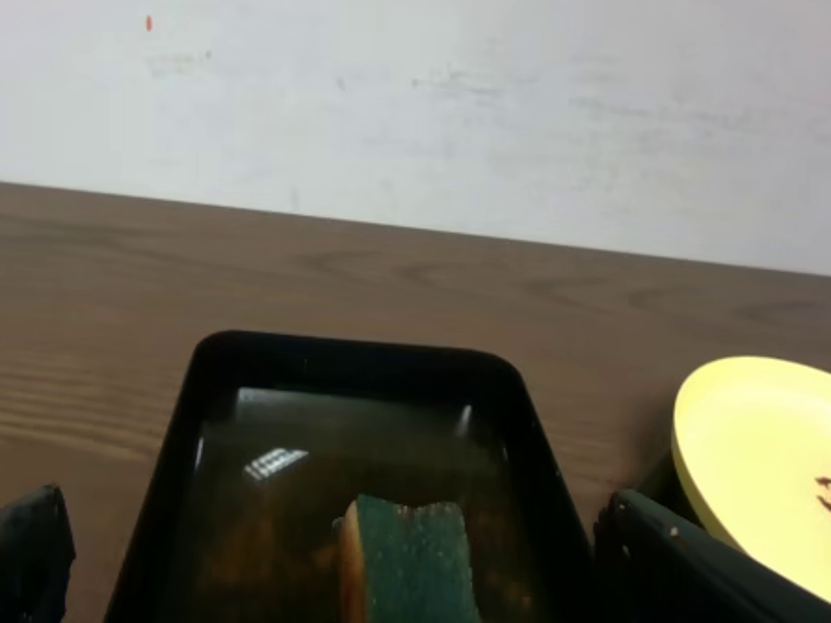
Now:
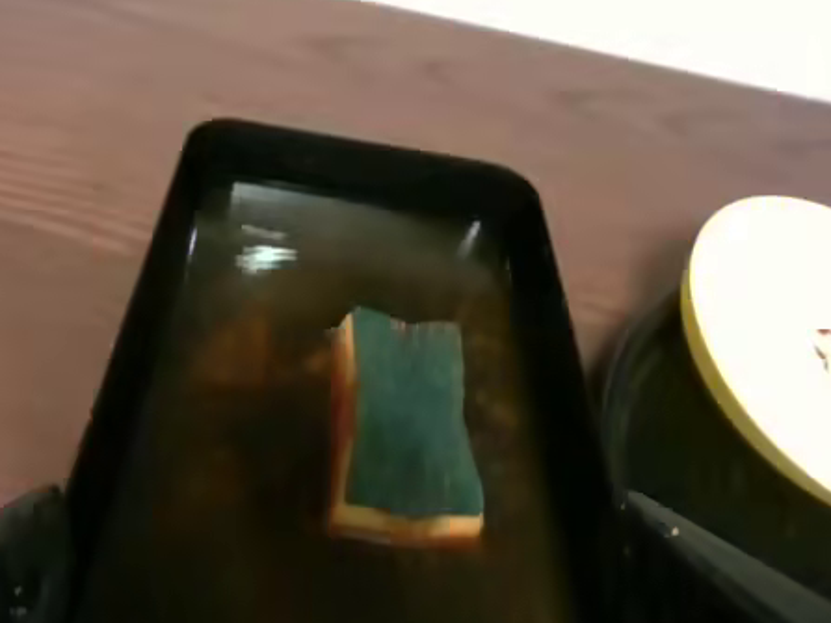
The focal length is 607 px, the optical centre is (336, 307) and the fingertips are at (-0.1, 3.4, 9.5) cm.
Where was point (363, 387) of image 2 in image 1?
[371, 576]
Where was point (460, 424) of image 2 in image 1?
[471, 608]
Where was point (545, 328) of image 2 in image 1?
[545, 502]
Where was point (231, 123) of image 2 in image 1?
[234, 334]
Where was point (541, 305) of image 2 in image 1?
[538, 480]
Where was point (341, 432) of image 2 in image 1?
out of view
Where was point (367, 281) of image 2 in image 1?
[368, 471]
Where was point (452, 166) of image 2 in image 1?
[438, 357]
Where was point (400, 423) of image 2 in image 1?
[410, 611]
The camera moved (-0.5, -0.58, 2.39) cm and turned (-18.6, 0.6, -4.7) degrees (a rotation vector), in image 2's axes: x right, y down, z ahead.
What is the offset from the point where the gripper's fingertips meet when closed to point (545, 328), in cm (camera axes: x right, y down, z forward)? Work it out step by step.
Match in image 1: (545, 502)
Lens distortion: small
Corrected for the turn = (545, 502) rotated by (18.6, -0.6, 4.7) degrees = (519, 314)
Disparity in x = 519 - 545 = -26 px
Pixels from centre = 519 - 336 = 183 px
Depth = (focal length * move right - pixels from centre * move ahead) / disparity = (607 * (-0.5) - 183 * 2.39) / (-26) = (-303.5 - 437.37) / (-26) = -740.87 / (-26) = 28.5 cm
Right of the camera = (x - centre x) * depth / focal length = (545 - 336) * 28.5 / 607 = 9.8 cm
Down from the camera = (y - centre y) * depth / focal length = (328 - 307) * 28.5 / 607 = 1.0 cm
Offset = (right, down, depth) - fingertips = (9.8, 1.0, 28.5) - (-0.1, 3.4, 9.5) = (9.9, -2.4, 19.0) cm
Would the fingertips close on that exact spot? no
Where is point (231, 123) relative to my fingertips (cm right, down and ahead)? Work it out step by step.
Match in image 1: (234, 334)
Lens distortion: small
Corrected for the turn = (234, 334) rotated by (18.6, -0.6, 4.7) degrees = (229, 123)
Disparity in x = 229 - 231 = -2 px, too small to triangulate
Depth by eye ~ 31.3 cm
Right of the camera = (x - centre x) * depth / focal length = (231 - 336) * 31.3 / 607 = -5.4 cm
Down from the camera = (y - centre y) * depth / focal length = (123 - 307) * 31.3 / 607 = -9.5 cm
Offset = (right, down, depth) - fingertips = (-5.4, -9.5, 31.3) - (-0.1, 3.4, 9.5) = (-5.3, -12.9, 21.8) cm
Would the fingertips close on that exact spot? no
